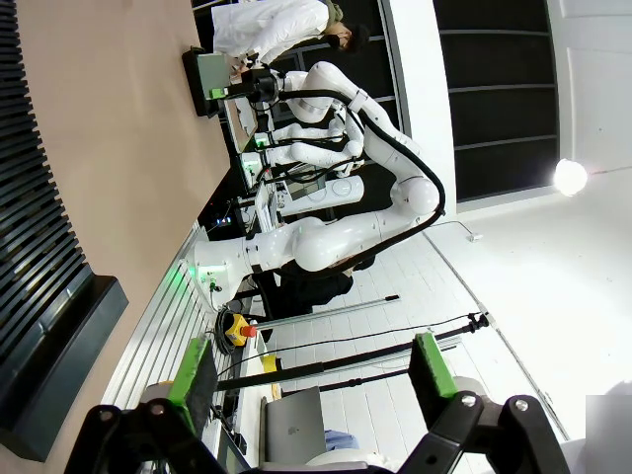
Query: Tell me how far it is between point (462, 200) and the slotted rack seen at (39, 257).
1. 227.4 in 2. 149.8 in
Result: 1
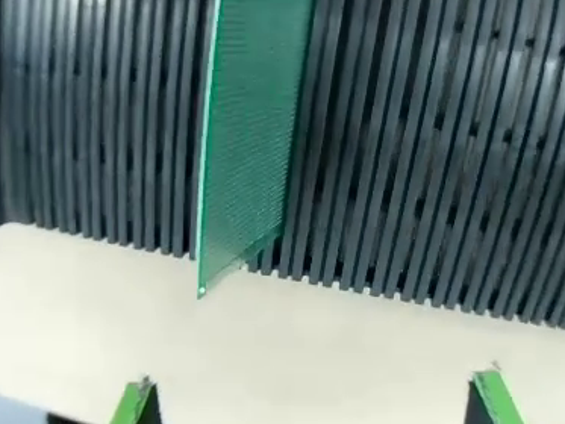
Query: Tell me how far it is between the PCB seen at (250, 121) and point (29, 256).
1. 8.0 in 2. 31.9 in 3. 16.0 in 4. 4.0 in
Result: 1
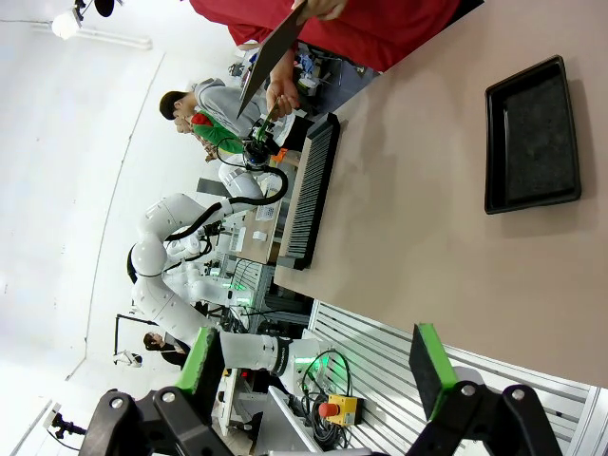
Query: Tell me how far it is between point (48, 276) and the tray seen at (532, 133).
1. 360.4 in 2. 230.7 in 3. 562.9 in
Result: 2
